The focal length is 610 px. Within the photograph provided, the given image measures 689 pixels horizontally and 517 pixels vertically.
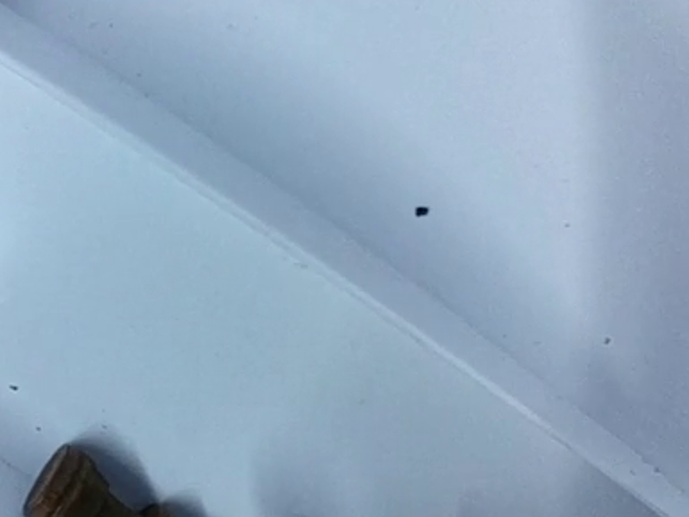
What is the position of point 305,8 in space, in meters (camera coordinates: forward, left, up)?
(0.092, 0.006, 0.040)

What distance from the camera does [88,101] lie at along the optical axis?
8.1 centimetres

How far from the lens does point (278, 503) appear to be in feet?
0.391

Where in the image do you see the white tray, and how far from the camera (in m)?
(251, 77), 0.094 m

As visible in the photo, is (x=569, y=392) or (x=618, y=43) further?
(x=569, y=392)

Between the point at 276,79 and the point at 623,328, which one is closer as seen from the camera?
the point at 276,79

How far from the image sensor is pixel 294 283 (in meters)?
0.105

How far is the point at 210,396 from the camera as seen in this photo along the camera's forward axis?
0.110 metres

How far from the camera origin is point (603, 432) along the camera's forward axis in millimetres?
124

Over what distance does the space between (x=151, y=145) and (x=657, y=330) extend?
10.5 cm

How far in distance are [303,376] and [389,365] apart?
0.016 m

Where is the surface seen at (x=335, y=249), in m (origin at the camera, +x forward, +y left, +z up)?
(0.098, 0.001, 0.001)

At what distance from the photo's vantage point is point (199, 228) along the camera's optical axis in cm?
10.0

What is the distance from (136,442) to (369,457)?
0.152 feet

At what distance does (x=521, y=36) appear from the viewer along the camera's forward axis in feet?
0.321

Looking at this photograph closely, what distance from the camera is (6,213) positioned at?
3.72 inches

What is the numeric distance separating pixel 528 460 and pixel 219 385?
0.224 ft
